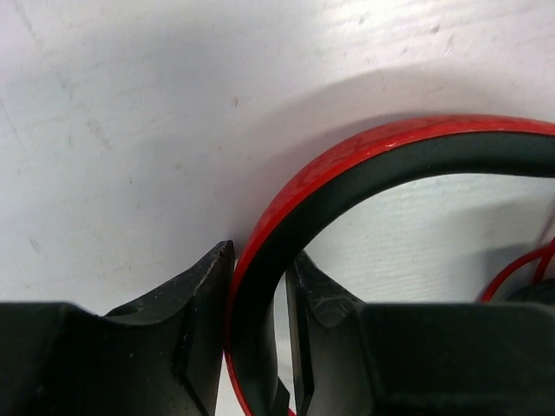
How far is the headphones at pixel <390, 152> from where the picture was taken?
9.9 cm.
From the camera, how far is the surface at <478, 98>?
Depth: 12.1 cm.
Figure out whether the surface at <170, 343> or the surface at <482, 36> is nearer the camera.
The surface at <170, 343> is nearer the lens.
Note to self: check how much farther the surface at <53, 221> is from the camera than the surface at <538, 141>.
Depth difference is 4.7 cm.
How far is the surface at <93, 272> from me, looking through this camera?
Around 15.9 cm.
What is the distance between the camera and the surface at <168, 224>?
Depth: 14.7 cm.
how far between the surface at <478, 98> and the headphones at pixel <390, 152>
5.1 cm or so.
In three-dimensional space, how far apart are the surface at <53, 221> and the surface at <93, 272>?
Just about 2.9 cm.
